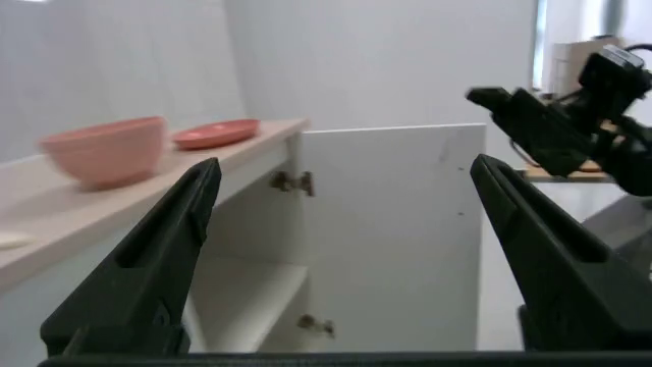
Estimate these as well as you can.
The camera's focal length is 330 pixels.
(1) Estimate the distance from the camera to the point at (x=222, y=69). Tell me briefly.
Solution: The depth of the point at (x=222, y=69) is 1439 millimeters.
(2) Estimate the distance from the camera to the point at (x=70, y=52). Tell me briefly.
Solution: The depth of the point at (x=70, y=52) is 859 millimeters.
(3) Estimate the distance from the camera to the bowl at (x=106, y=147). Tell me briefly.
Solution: The depth of the bowl at (x=106, y=147) is 411 millimeters.
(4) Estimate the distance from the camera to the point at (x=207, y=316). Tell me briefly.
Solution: The depth of the point at (x=207, y=316) is 728 millimeters.
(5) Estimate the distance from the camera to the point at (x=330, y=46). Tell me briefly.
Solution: The depth of the point at (x=330, y=46) is 1296 millimeters.
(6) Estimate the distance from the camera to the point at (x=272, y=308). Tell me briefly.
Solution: The depth of the point at (x=272, y=308) is 725 millimeters.
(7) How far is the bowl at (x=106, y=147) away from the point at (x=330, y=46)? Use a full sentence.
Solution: The real-world distance between the bowl at (x=106, y=147) and the point at (x=330, y=46) is approximately 1056 millimeters.
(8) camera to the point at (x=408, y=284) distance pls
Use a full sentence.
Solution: The estimated depth of the point at (x=408, y=284) from the camera is 813 millimeters.
